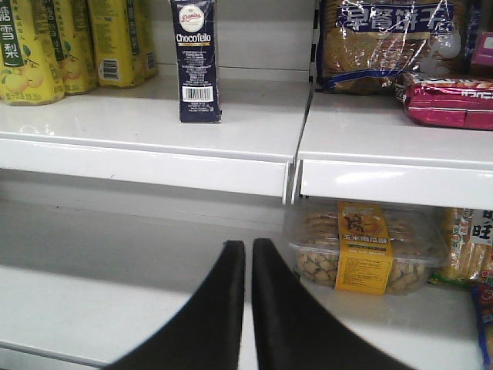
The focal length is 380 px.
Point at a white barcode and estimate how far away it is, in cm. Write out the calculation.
Position in the image: (198, 94)
Edges: (182, 94), (212, 94)
Span in the image = 212 - 182 = 30 px
Physical span ≈ 3.0 cm
Distance = focal length × physical span / span in the image = 380 × 3.0 / 30 = 38.0 cm
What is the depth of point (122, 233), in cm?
75.9
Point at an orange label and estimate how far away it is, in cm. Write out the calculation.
Position in the image: (361, 247)
Edges: (340, 246), (392, 249)
Span in the image = √((392 - 340)² + (249 - 246)²) = 52 px
Physical span ≈ 7.3 cm
Distance = focal length × physical span / span in the image = 380 × 7.3 / 52 = 53.3 cm
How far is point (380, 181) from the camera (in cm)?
28.5
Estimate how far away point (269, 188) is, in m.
0.318
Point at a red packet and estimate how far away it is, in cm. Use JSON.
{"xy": [454, 101], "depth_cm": 34.7}
